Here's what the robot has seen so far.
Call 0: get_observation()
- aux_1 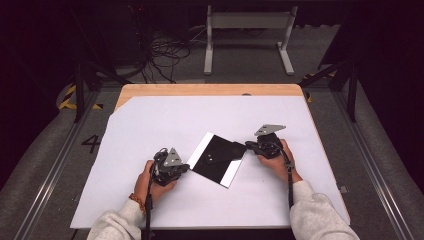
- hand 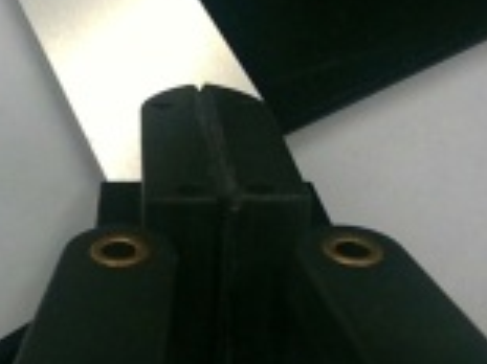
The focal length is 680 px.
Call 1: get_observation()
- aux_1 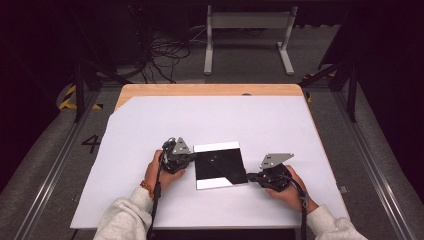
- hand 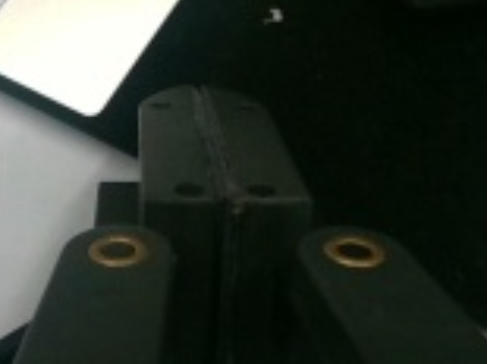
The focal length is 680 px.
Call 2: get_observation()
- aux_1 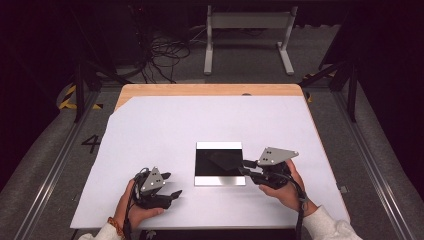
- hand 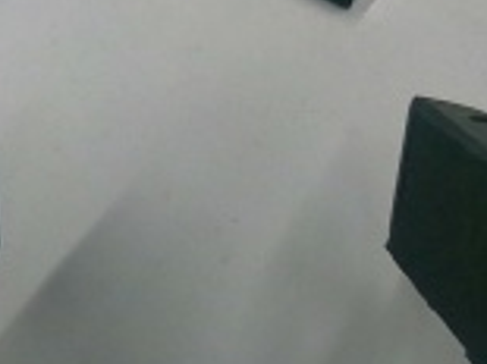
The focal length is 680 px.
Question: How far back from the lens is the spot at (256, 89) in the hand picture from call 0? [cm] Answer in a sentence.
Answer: The spot at (256, 89) in the hand picture from call 0 sits about 10.8 cm away.

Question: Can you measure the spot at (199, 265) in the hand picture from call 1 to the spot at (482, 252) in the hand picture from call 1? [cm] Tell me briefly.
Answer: Roughly 4.3 cm in a straight line.

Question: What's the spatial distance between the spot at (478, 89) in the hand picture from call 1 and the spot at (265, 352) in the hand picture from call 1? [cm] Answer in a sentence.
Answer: I get 5.4 cm.

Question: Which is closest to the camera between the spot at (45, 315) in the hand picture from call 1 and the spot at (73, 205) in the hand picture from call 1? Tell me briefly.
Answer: the spot at (45, 315) in the hand picture from call 1

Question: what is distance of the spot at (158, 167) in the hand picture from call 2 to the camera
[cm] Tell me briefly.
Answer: Maybe 12.4 cm.

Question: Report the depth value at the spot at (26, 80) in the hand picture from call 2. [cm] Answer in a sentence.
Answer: I'd estimate 13.2 cm.

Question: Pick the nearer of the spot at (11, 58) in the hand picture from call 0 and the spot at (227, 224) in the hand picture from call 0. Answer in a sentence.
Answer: The spot at (227, 224) in the hand picture from call 0 is nearer.

